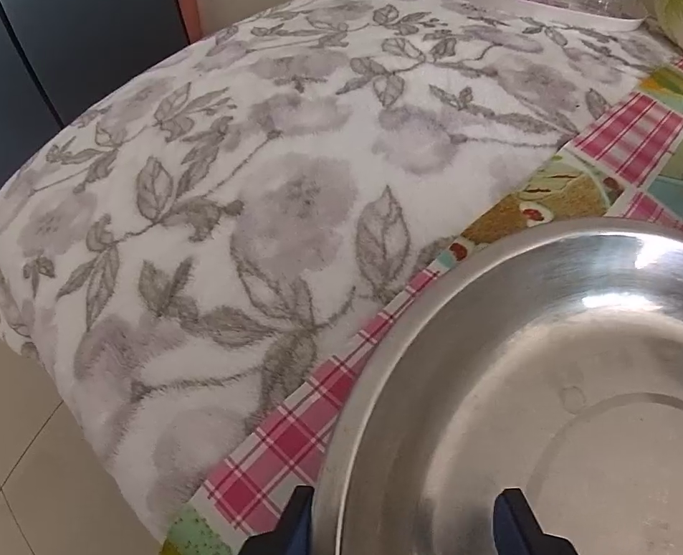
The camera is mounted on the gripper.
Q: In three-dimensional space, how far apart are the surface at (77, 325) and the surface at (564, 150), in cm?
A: 27.0 centimeters.
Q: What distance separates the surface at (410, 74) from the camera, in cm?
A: 27.5 centimeters.
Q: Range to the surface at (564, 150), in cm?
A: 22.0 centimeters.
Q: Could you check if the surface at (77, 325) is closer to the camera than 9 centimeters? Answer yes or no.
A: No.
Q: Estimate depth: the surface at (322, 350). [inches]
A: 6.4 inches.
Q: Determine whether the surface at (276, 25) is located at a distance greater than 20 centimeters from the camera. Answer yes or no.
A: Yes.
